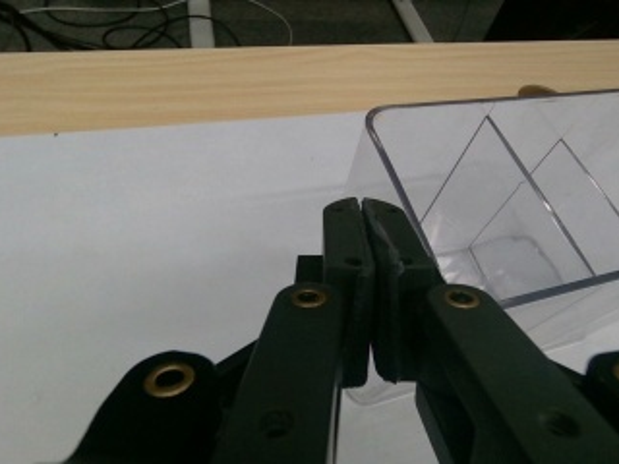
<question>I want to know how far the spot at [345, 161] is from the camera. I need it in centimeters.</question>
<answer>I'd say 24.1 centimeters.</answer>
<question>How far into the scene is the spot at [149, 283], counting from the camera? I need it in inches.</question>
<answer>7.4 inches or so.</answer>
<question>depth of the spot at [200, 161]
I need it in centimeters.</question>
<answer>It's 22.8 centimeters away.</answer>
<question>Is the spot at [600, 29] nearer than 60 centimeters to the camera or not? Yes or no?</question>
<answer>No.</answer>
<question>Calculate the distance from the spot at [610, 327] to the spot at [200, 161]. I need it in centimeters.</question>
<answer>It's about 22.8 centimeters.</answer>
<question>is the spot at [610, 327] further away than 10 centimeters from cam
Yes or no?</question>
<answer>Yes.</answer>
